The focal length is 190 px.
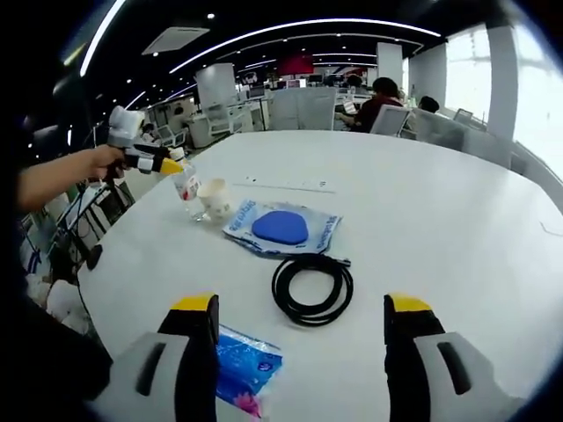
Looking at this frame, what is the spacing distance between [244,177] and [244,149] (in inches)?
12.74

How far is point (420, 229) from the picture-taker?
1.093 feet

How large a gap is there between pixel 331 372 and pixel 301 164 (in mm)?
576

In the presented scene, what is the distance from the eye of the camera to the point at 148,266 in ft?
1.01

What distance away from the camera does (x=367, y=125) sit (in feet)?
4.48

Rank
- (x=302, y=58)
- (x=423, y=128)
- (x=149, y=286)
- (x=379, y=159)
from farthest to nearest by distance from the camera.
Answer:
1. (x=302, y=58)
2. (x=423, y=128)
3. (x=379, y=159)
4. (x=149, y=286)

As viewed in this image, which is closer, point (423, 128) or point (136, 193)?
point (423, 128)

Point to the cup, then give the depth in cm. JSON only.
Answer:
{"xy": [216, 200], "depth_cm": 36.4}

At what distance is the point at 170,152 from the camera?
1.032 feet

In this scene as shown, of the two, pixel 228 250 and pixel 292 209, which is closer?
pixel 228 250

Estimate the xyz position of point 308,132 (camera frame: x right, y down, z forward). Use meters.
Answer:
(0.068, -0.455, 0.957)

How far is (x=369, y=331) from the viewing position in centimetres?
20.0

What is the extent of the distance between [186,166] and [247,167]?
12.02 inches

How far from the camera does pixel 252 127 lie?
3522mm

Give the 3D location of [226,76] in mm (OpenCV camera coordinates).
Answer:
(-2190, -4362, 4331)

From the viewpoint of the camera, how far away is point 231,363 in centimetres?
15.2

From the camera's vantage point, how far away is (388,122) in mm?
1244

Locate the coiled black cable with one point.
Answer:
[312,287]

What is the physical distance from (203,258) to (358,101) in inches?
120.79
